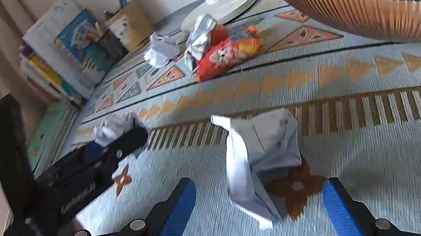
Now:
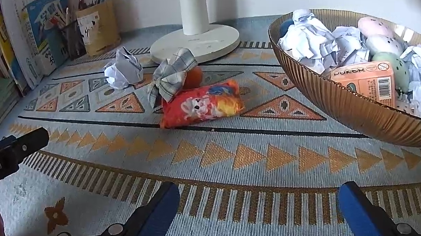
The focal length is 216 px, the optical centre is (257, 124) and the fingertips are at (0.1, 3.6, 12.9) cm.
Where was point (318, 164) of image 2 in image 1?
[337, 76]
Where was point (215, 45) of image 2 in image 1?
[236, 4]
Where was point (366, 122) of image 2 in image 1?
[374, 23]
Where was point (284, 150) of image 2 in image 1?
[304, 70]
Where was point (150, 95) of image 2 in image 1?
[186, 60]
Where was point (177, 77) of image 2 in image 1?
[203, 38]
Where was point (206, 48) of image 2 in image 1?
[228, 9]
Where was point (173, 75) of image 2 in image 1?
[200, 38]
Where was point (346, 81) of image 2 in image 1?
out of view
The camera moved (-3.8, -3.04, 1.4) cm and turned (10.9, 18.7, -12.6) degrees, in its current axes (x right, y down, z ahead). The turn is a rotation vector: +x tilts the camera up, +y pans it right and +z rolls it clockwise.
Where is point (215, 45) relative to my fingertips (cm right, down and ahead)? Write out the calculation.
Match in image 1: (236, 4)
Lens distortion: too large to triangulate
Depth ≈ 30.8 cm
Right of the camera ≈ -6.4 cm
Down from the camera ≈ -12.0 cm
From the fingertips = (right, down, depth) − fingertips = (-6.4, -12.0, 30.8) − (0.1, 3.6, 12.9) = (-6.5, -15.6, 17.9) cm
Between the fingers? no
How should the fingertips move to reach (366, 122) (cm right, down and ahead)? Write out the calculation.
Match in image 1: (374, 23)
Lens distortion: too large to triangulate
Depth ≈ 13.5 cm
Right of the camera ≈ 7.5 cm
Down from the camera ≈ -0.1 cm
From the fingertips = (right, down, depth) − fingertips = (7.5, -0.1, 13.5) − (0.1, 3.6, 12.9) = (7.4, -3.7, 0.6) cm
Between the fingers? no
